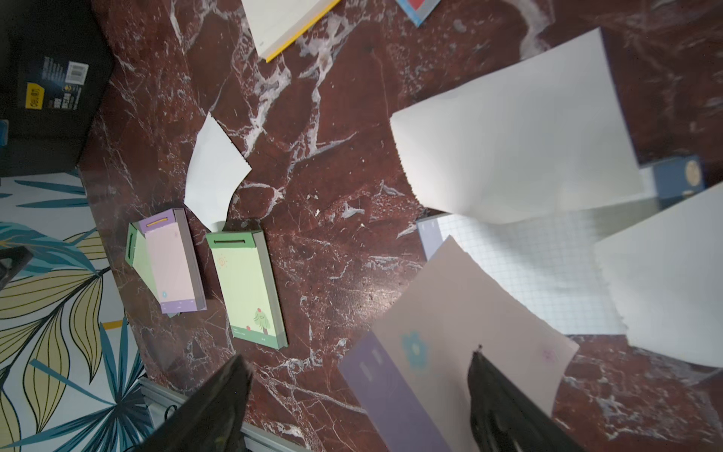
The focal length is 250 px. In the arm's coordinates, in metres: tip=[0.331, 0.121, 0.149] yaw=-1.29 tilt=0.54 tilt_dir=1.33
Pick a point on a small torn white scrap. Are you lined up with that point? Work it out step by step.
Small torn white scrap: pixel (219, 168)
Where the gripper would land: (429, 261)
Gap right in the picture ≈ -0.265 m
Gap up in the picture ≈ 0.066 m
Picture right, in the arm's axes = (cos(yaw), sin(yaw)) = (cos(-1.29), sin(-1.29)) = (0.277, -0.961)
Picture up, in the arm's axes = (-sin(yaw), cos(yaw)) = (0.961, 0.277)
Move = gap right · picture right + gap up · picture up = -0.265 · (0.277, -0.961) + 0.066 · (0.961, 0.277) = (-0.010, 0.273) m
New position = tip + move = (0.331, 0.121) + (-0.010, 0.273) = (0.321, 0.394) m
Distance to move = √((-0.010)² + 0.273²) = 0.273 m
Lined up (within 0.02 m)? 0.273 ≥ 0.02, so no
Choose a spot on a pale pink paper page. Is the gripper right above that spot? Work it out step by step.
Pale pink paper page: pixel (167, 255)
Where the gripper would land: (429, 261)
Gap right in the picture ≈ -0.391 m
Gap up in the picture ≈ -0.057 m (measured in the arm's xy plane; from this camera angle, the point appears above the landing spot)
Picture right, in the arm's axes = (cos(yaw), sin(yaw)) = (cos(-1.29), sin(-1.29)) = (0.277, -0.961)
Picture up, in the arm's axes = (-sin(yaw), cos(yaw)) = (0.961, 0.277)
Move = gap right · picture right + gap up · picture up = -0.391 · (0.277, -0.961) + (-0.057) · (0.961, 0.277) = (-0.163, 0.360) m
New position = tip + move = (0.331, 0.121) + (-0.163, 0.360) = (0.168, 0.481) m
Distance to move = √((-0.163)² + 0.360²) = 0.395 m
Lined up (within 0.02 m)? 0.395 ≥ 0.02, so no
